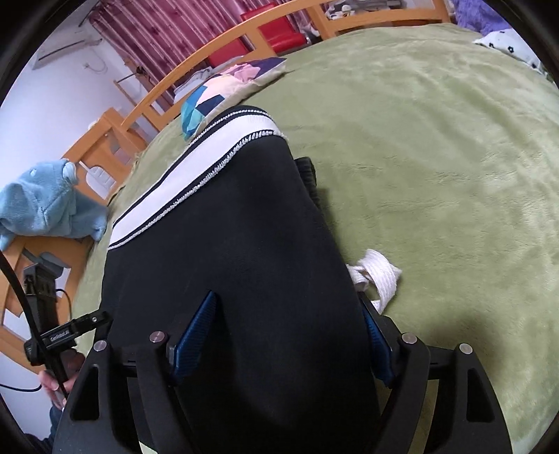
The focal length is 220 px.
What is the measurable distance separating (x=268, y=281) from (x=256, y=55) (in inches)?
38.39

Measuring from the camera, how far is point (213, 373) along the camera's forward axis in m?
0.09

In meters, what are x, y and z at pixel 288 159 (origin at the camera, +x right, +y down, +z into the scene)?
(0.002, -0.045, 0.116)

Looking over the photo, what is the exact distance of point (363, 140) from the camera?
198 millimetres

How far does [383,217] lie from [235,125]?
0.407 feet

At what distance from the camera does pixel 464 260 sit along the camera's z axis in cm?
9.8

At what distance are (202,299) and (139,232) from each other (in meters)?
0.15

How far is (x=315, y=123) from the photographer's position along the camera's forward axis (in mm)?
259

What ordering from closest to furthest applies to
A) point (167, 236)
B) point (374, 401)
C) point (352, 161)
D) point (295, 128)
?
point (374, 401) < point (167, 236) < point (352, 161) < point (295, 128)

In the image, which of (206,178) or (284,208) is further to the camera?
(206,178)

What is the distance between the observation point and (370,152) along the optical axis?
0.606 feet

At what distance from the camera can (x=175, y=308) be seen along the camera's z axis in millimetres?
133

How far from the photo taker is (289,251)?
0.10 metres

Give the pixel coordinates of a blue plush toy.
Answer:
(45, 206)

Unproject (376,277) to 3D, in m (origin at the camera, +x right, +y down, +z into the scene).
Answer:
(0.046, 0.020, 0.100)

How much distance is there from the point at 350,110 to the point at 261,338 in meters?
0.28

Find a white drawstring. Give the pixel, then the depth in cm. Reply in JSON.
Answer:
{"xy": [376, 275], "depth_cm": 10.0}

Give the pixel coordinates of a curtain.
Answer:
[167,31]

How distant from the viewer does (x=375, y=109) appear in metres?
0.22

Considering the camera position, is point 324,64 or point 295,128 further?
point 324,64
